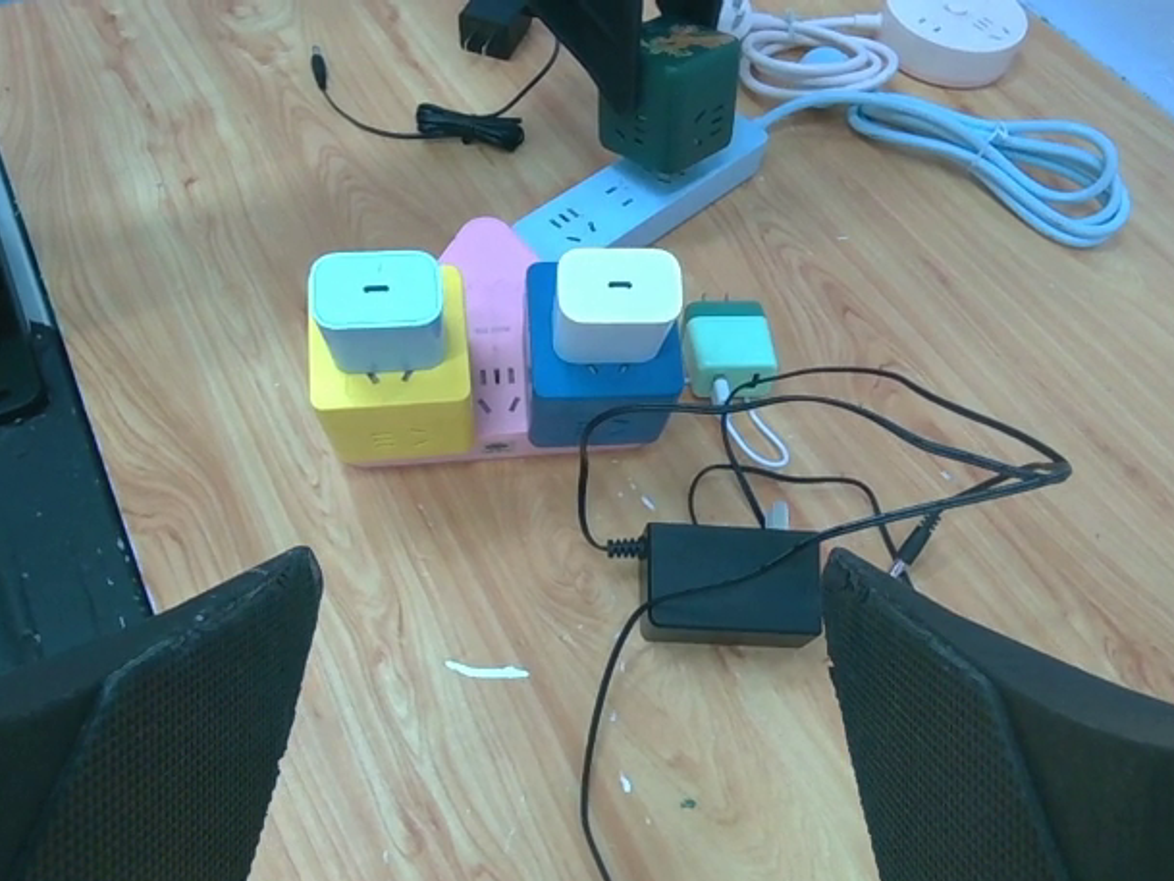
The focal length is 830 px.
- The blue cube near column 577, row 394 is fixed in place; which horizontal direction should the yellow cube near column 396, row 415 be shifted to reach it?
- right
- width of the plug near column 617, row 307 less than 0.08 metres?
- yes
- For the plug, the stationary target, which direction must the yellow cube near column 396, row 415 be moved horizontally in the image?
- right
